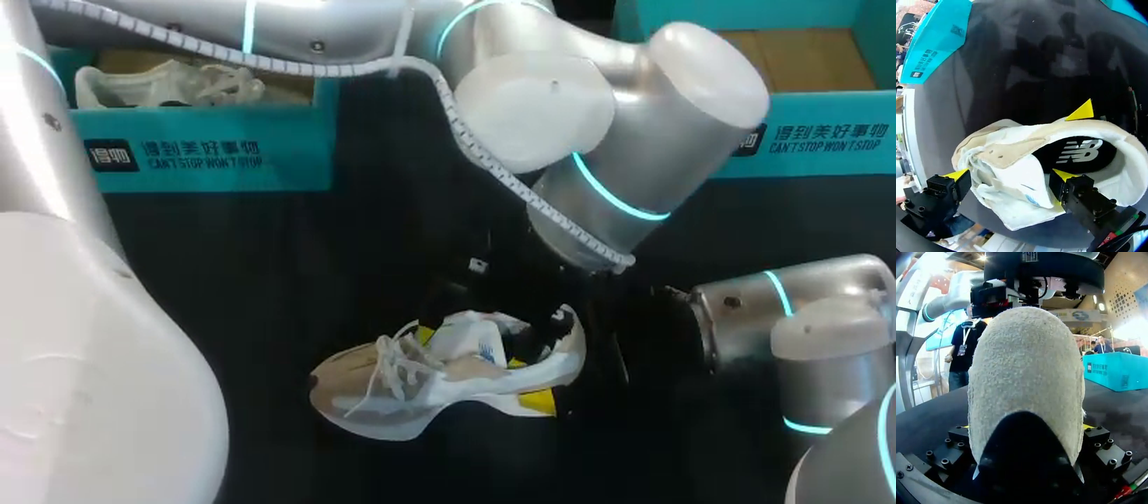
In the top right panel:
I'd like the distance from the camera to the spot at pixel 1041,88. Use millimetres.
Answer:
I'd estimate 166 millimetres.
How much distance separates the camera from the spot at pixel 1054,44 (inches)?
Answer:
Its depth is about 5.8 inches.
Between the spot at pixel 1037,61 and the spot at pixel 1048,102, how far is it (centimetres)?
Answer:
Somewhere around 7.2 centimetres.
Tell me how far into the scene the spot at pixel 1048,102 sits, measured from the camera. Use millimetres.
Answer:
Around 165 millimetres.
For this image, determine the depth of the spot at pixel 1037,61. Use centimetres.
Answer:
Roughly 16.2 centimetres from the viewpoint.
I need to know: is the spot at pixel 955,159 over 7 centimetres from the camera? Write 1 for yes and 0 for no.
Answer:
1
